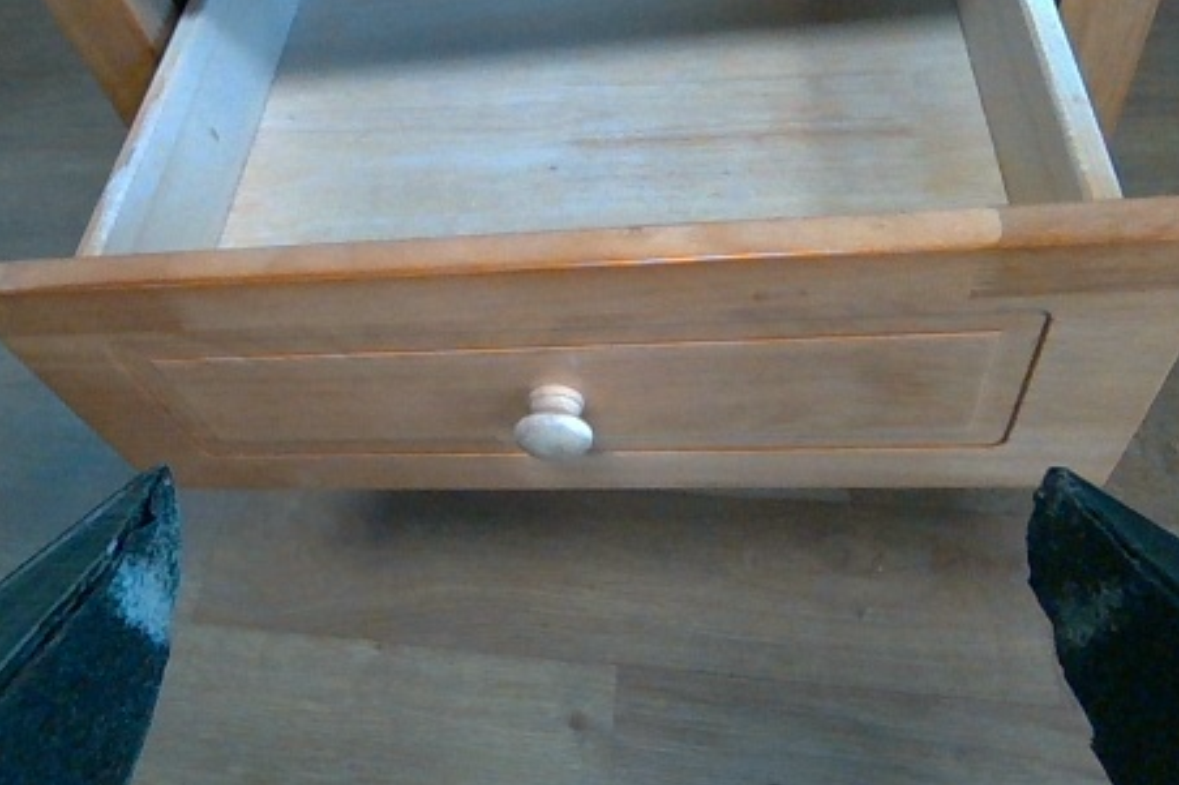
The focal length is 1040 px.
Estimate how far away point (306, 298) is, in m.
0.307
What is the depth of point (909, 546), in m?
0.610
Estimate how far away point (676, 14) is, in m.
0.495
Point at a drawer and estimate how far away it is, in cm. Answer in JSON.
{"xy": [702, 194], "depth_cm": 42.9}
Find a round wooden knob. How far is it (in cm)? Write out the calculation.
Position in the image: (554, 431)
Opposite edges: (554, 387), (554, 460)
Span in pixels = 460 - 387 = 73 px
Actual span: about 2.3 cm
Distance from the camera = focal length * actual span / span in pixels = 1040 * 2.3 / 73 = 32.8 cm
